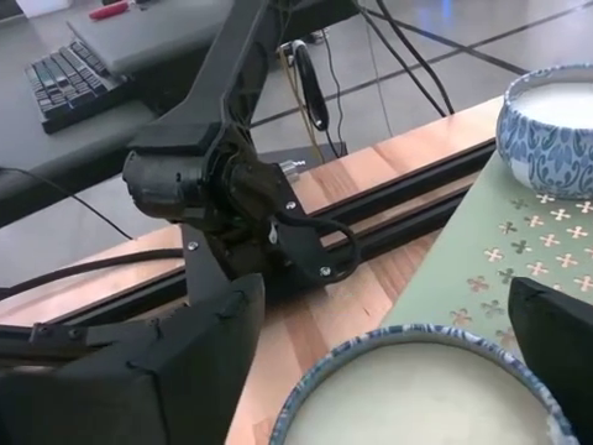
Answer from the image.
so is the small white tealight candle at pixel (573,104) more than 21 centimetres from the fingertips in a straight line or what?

no

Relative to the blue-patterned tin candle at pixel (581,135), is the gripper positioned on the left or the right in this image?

left

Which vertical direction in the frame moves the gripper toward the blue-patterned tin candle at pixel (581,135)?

up

